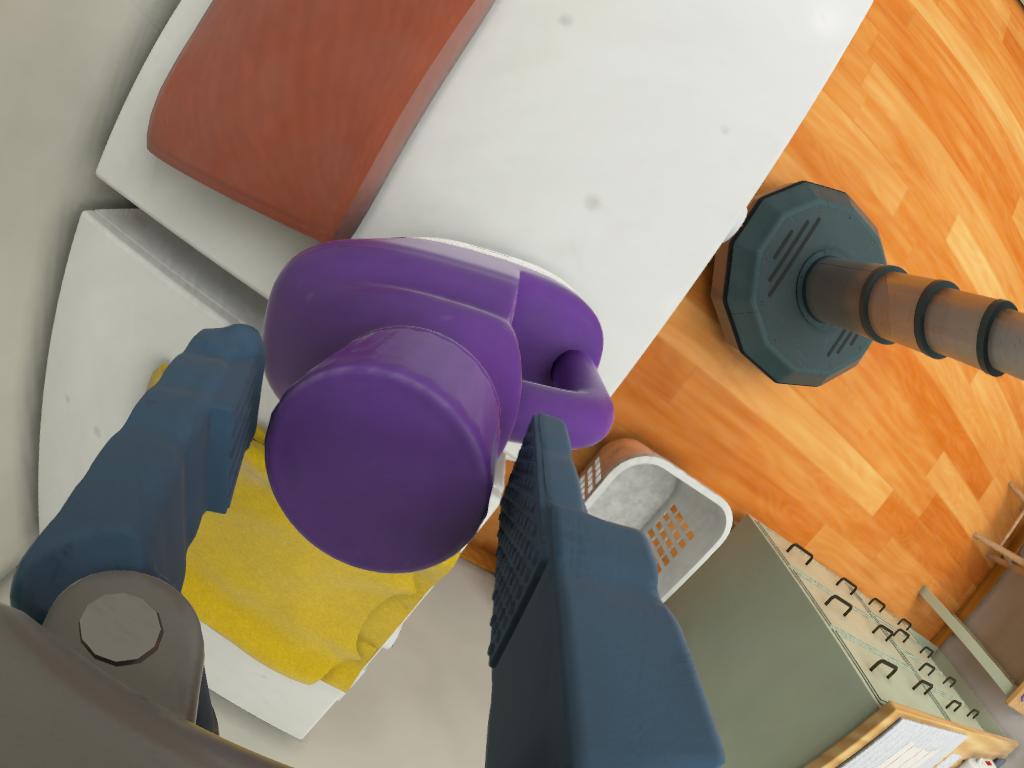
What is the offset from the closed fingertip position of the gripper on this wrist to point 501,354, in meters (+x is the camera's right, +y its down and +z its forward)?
(-0.004, -0.031, 0.011)

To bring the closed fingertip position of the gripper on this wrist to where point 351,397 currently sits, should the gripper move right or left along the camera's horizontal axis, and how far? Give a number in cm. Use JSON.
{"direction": "left", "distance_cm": 3.5}

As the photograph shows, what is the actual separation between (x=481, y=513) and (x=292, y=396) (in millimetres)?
51

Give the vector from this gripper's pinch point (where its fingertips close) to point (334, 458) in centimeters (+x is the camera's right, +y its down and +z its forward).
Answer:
(-4.1, -0.5, -3.8)

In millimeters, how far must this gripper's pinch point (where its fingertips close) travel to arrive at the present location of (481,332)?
41

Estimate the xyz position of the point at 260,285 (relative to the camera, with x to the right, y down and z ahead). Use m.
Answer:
(-0.219, -0.086, 0.378)

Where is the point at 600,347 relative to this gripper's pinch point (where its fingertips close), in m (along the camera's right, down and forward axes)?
(0.050, -0.043, 0.130)

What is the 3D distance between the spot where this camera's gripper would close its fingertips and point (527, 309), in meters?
0.12

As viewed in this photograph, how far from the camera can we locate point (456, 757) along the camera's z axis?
0.76 metres

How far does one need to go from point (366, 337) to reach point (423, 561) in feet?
0.20

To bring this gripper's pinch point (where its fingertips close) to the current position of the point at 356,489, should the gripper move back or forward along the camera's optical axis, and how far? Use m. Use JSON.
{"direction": "back", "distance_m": 0.036}

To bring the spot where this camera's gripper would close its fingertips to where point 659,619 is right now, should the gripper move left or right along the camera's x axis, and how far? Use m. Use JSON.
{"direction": "right", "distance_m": 0.021}

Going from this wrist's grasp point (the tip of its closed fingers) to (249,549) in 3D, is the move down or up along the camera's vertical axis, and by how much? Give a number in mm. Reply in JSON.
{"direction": "down", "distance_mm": 154}

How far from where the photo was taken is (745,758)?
762 mm

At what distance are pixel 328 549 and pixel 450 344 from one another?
6.4 cm

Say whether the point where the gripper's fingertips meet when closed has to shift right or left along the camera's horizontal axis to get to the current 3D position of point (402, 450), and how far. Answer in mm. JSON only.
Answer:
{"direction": "left", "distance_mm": 25}

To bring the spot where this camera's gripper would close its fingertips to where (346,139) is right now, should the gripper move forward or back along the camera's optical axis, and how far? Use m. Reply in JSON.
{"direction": "forward", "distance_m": 0.144}

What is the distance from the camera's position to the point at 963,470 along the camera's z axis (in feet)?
4.47

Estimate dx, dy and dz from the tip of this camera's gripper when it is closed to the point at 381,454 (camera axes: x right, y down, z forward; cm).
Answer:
(-3.0, -0.6, -3.8)

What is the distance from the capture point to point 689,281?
371mm
